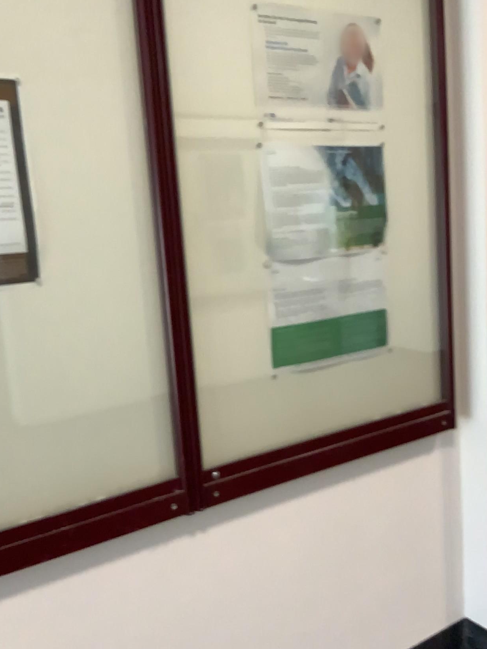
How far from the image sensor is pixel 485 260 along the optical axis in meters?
1.94

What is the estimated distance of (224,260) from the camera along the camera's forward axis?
5.14 ft

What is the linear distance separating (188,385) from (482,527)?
1.18m

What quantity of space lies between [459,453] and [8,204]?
1.57 m

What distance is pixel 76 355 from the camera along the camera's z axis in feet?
4.54

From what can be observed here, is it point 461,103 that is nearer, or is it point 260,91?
point 260,91

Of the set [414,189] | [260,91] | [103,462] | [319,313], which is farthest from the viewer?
[414,189]

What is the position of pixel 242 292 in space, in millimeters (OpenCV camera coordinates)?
(-3, -79, 1602)

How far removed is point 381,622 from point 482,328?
965 mm

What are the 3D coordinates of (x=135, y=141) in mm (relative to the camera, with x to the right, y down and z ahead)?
(-240, -406, 1411)

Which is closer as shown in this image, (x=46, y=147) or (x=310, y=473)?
(x=46, y=147)

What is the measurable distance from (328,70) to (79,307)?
35.7 inches

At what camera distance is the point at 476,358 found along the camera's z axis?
198 cm

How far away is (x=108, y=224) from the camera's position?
4.58 feet

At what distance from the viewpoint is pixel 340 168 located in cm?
171

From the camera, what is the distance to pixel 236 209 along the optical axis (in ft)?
5.15

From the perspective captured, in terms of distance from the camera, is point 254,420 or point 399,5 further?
point 399,5

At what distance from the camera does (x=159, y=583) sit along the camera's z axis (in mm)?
1566

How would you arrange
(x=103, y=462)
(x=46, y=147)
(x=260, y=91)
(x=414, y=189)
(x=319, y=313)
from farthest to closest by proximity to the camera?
(x=414, y=189) > (x=319, y=313) > (x=260, y=91) > (x=103, y=462) > (x=46, y=147)

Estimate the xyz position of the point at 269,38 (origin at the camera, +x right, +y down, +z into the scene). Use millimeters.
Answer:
(63, -706, 1568)

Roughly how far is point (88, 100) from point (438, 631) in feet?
6.45

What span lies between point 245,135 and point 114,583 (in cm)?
112

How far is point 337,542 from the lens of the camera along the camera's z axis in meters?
1.88
